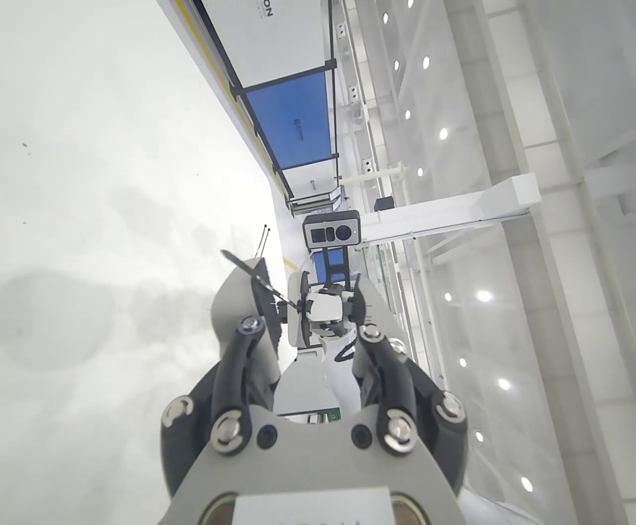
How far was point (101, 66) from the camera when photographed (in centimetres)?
19.4

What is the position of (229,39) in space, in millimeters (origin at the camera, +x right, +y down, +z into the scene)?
(-659, -1827, 1684)

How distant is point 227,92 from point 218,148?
2133mm

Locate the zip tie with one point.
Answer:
(252, 272)

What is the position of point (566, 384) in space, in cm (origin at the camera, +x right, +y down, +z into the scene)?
(337.4, 143.9, 289.2)

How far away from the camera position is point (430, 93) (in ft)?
14.201

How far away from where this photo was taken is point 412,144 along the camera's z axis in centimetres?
495.9

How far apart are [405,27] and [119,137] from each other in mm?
6734

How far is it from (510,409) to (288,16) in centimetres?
575.4

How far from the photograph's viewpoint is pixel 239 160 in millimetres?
497

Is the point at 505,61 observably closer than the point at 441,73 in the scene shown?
Yes

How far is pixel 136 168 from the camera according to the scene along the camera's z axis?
220mm

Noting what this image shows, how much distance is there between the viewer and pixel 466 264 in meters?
4.437

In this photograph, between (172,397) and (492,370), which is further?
(492,370)

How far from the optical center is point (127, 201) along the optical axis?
0.667 ft

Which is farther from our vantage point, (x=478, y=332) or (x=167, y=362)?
(x=478, y=332)

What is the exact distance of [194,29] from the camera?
1.531 metres

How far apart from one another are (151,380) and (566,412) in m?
4.741
